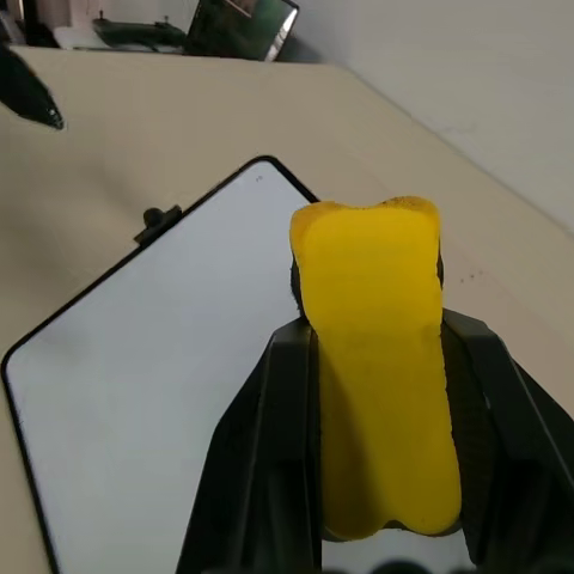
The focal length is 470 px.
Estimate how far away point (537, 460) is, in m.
0.06
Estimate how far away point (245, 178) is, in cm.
26.6
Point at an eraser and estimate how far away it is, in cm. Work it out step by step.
Position in the image: (373, 360)
Endpoints: (363, 207), (388, 524)
Apparent size = √((388 − 363)² + (524 − 207)²) = 318 px
Physical size ≈ 5.9 cm
Distance from the camera = focal length × physical size / apparent size = 470 × 5.9 / 318 = 8.7 cm
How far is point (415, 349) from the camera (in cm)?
8.6
